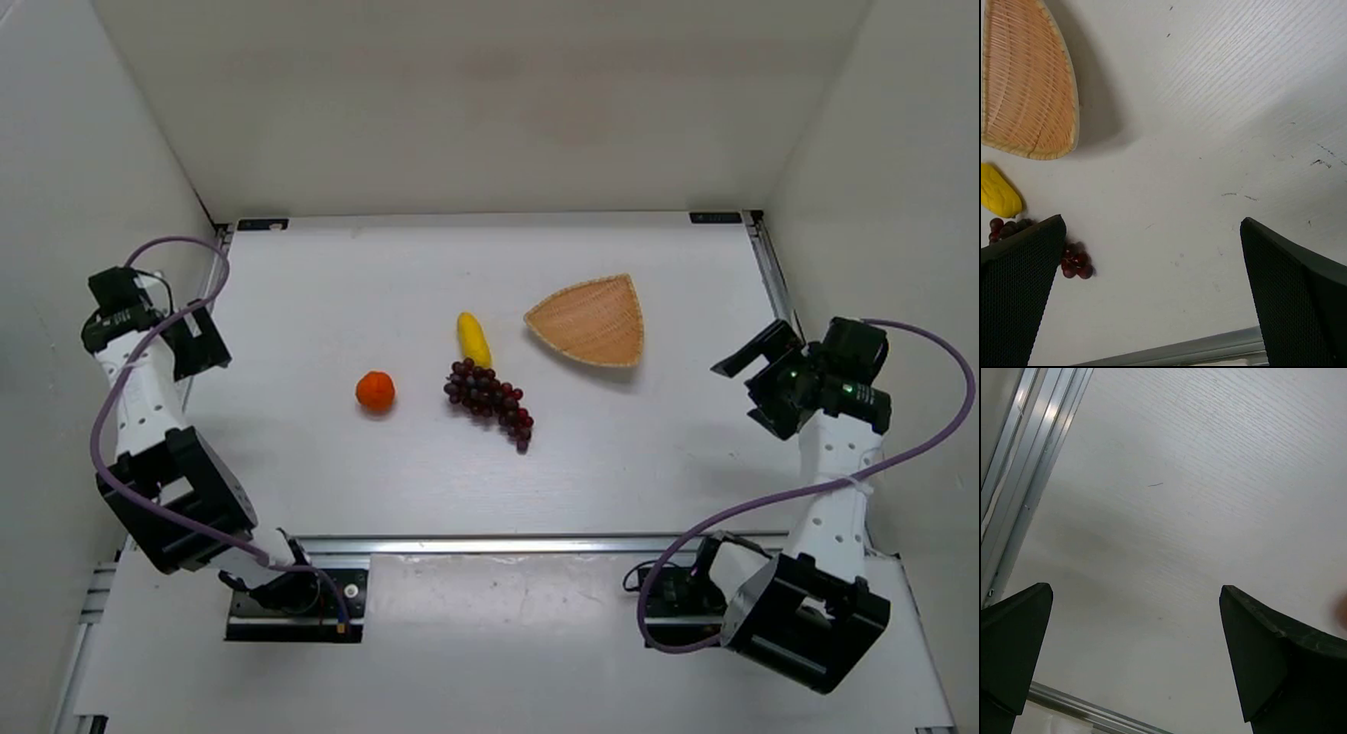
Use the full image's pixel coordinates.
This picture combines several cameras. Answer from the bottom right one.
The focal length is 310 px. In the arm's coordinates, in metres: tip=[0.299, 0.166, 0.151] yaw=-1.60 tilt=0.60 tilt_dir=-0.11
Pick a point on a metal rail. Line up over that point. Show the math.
Metal rail: at (1019, 476)
Going straight down, the gripper lands at: (1132, 531)
Gap right in the image ≈ -0.102 m
Gap up in the image ≈ 0.049 m
Image right, in the arm's axes = (cos(yaw), sin(yaw)) = (cos(-1.60), sin(-1.60)) = (-0.029, -1.000)
Image up, in the arm's axes = (-sin(yaw), cos(yaw)) = (1.000, -0.029)
Move = gap right * image right + gap up * image up = -0.102 * (-0.029, -1.000) + 0.049 * (1.000, -0.029) = (0.052, 0.101) m
Goal = tip + move = (0.299, 0.166) + (0.052, 0.101) = (0.351, 0.267) m
Distance to move = sqrt(0.052^2 + 0.101^2) = 0.114 m
Lined up before moving (within 0.02 m)? 0.114 >= 0.02, so no
